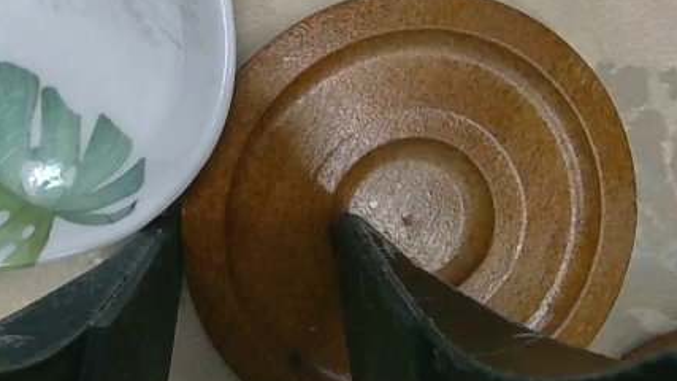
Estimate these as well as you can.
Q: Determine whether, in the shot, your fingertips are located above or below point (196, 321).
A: Above.
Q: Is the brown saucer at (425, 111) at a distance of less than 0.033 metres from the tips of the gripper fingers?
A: Nope.
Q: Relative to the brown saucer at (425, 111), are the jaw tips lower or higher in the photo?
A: Lower.
